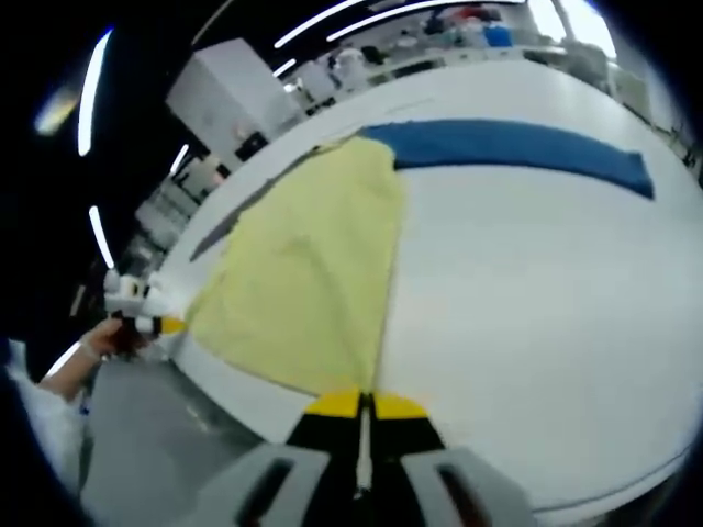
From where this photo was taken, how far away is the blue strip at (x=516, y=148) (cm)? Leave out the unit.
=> 16.1
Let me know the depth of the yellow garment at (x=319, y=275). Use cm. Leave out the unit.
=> 18.9
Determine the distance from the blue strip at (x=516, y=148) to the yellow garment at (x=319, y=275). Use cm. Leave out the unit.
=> 22.9
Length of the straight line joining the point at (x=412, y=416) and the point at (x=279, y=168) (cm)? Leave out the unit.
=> 61.6
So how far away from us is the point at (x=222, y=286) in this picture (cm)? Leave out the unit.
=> 29.1
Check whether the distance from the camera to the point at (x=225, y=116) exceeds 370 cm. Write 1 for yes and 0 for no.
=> 0
